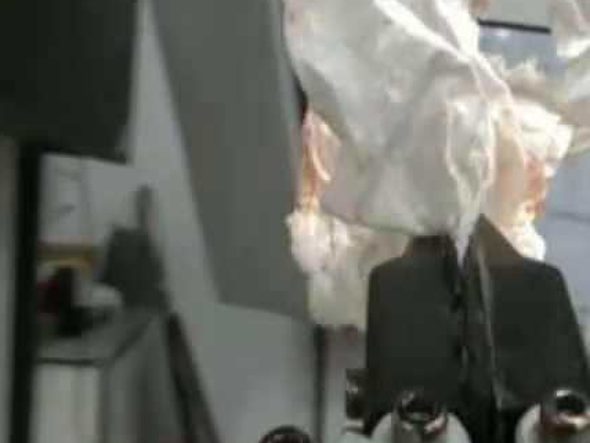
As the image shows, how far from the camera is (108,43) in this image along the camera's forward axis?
54.50 inches

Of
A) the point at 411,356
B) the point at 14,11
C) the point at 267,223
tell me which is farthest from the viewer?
the point at 267,223

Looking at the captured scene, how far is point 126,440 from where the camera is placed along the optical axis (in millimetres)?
2319

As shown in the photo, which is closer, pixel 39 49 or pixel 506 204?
pixel 506 204

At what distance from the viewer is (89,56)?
4.202 ft

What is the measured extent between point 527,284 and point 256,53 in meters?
1.46

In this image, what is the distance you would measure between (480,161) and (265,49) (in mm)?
1409

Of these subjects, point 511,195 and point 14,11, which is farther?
point 14,11

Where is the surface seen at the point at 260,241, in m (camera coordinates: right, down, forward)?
(-0.082, 0.038, 1.780)

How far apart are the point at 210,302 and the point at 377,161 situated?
2.85 m

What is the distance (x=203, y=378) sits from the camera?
2.97m

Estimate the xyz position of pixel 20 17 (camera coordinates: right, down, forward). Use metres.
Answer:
(-0.371, -0.210, 0.992)

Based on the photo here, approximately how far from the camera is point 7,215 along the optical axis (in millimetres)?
1337

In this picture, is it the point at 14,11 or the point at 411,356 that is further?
the point at 14,11

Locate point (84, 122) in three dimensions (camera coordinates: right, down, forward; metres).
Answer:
(-0.373, -0.134, 1.292)

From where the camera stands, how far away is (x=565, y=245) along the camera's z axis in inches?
111.05

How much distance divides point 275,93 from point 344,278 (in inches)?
54.72

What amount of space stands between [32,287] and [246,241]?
613 millimetres

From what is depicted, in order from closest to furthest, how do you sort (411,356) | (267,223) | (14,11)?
(411,356) < (14,11) < (267,223)

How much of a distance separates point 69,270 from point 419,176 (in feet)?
6.57

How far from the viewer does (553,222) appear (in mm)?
2804

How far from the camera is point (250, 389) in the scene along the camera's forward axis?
9.797 feet

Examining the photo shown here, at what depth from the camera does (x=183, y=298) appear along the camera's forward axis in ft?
9.70
